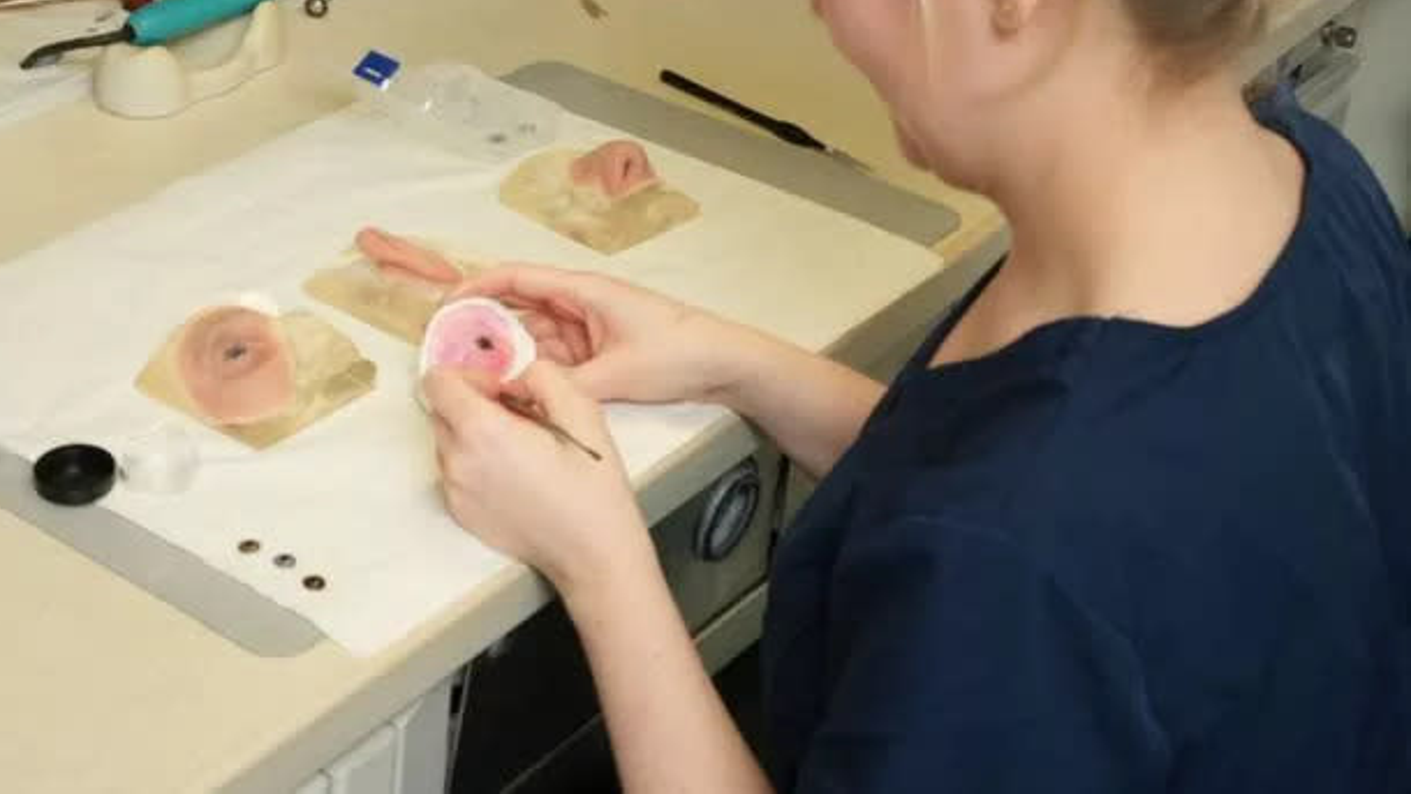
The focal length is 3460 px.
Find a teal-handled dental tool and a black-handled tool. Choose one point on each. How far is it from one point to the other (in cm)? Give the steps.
Teal-handled dental tool: pixel (179, 15), depth: about 206.4 cm
Black-handled tool: pixel (757, 116), depth: about 209.0 cm
Offset in the image plane: about 35.2 cm
Depth offset = 209.0 - 206.4 = 2.6 cm
Distance = sqrt(offset in the image plane^2 + depth offset^2) = sqrt(35.2^2 + 2.6^2) = 35.3 cm
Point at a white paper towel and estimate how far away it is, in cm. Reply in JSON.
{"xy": [364, 450], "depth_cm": 173.5}
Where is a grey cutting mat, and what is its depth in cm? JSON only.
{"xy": [239, 600], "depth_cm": 163.1}
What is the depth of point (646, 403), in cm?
179.1
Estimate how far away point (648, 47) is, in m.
2.203
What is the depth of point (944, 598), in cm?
147.9
